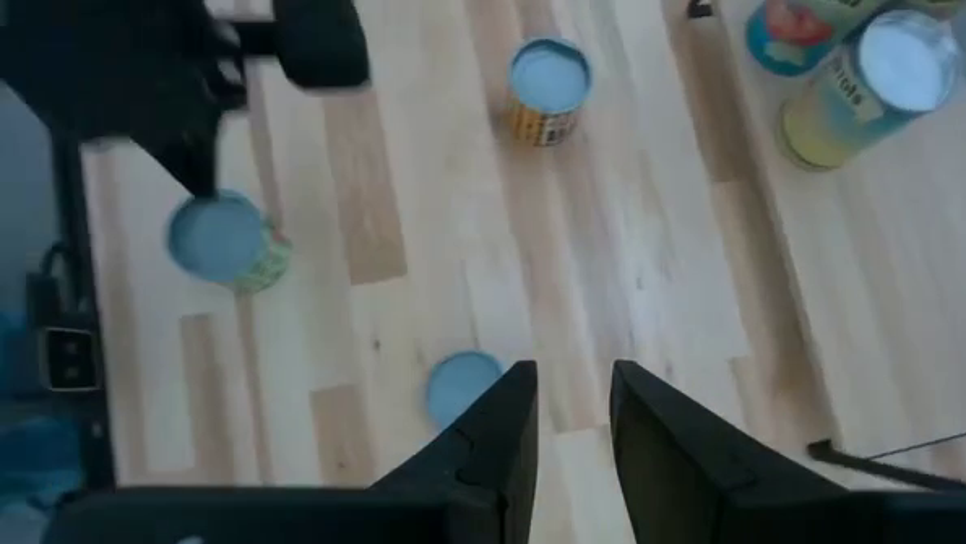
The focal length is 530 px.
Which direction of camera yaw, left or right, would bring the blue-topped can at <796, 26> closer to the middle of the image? right
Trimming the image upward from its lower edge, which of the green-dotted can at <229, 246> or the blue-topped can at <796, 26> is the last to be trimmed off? the blue-topped can
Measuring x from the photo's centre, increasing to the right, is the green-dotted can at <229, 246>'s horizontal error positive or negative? negative
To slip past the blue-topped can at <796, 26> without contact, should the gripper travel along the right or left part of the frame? left
